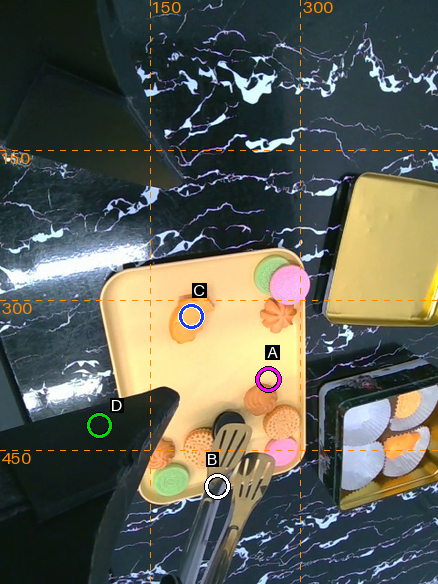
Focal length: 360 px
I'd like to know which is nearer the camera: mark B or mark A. mark B
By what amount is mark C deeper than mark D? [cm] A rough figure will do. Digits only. 26
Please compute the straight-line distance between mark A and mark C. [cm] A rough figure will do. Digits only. 14
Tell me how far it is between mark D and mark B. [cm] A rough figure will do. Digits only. 28
